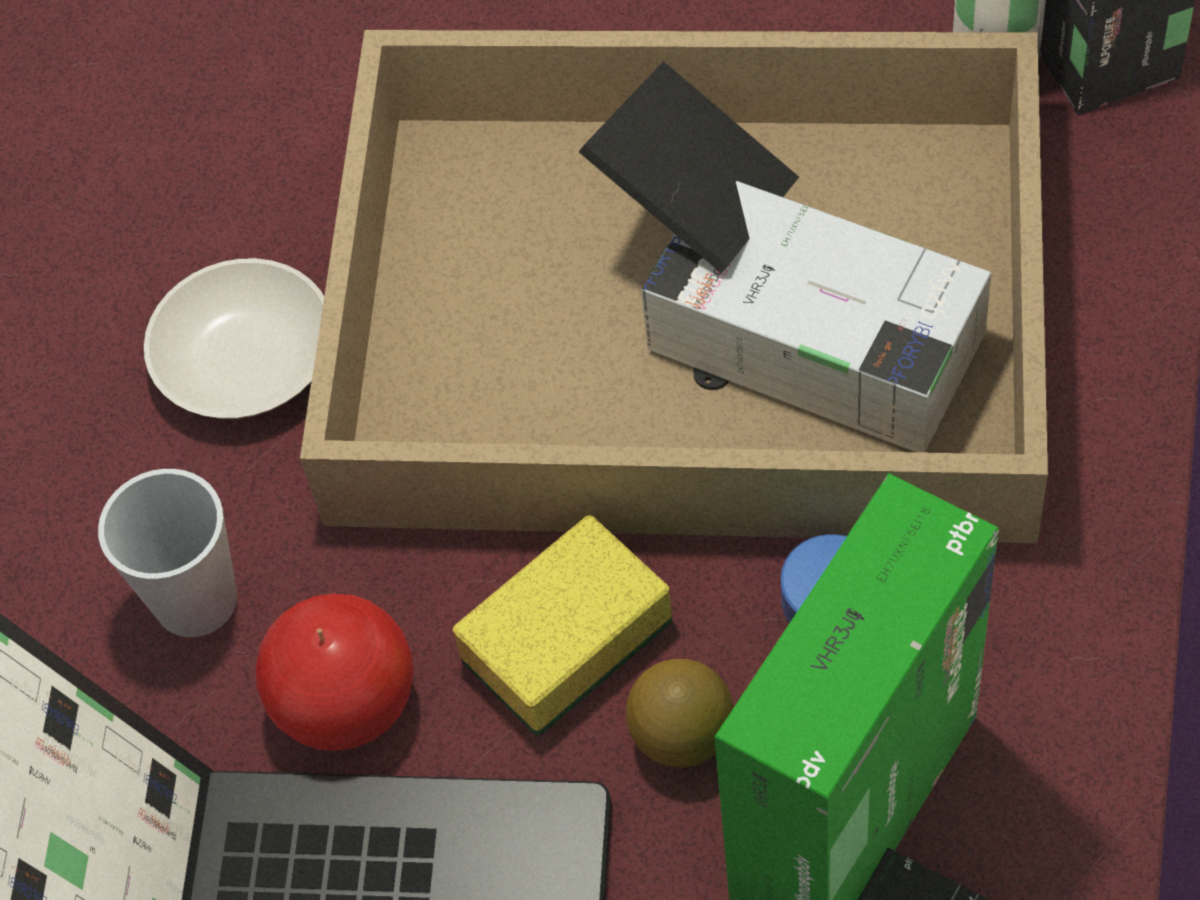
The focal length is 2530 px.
Between the spot at (x=344, y=347) and the box @ (x=824, y=318), how far is it? Roughly is fine.
I'd say 1 foot.
Between the tile @ (x=686, y=163) and the sponge @ (x=563, y=624), how far is it? Roughly is fine.
I'd say 1 foot.
Between the spot at (x=1056, y=561) and the spot at (x=467, y=557), how far is it? Roughly is fine.
I'd say 1 foot.
What's the distance from my viewpoint to the box @ (x=824, y=318)? Roughly is fine.
Depth: 5 feet.
Judge whether the tile @ (x=686, y=163) lies more than 4 feet away from the camera.
yes
Find the depth of the cup @ (x=168, y=539). Roughly is fine.
Roughly 5 feet.
How far from the spot at (x=277, y=780) is the spot at (x=235, y=376)? Roughly is fine.
Best guess: 1 foot.
